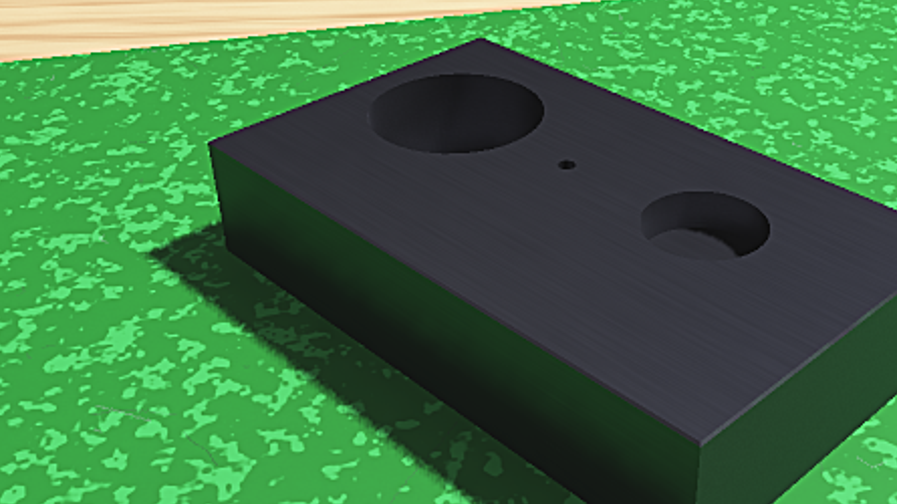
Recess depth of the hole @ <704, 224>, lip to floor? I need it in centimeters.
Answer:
0.9 cm
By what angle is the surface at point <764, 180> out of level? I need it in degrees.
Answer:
0°
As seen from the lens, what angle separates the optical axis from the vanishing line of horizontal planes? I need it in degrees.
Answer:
33°
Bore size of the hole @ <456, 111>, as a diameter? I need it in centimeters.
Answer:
4.2 cm
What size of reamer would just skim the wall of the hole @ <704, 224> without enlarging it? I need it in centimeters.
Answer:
2.6 cm
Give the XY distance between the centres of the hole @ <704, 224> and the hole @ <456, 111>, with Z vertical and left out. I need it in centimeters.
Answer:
7.3 cm
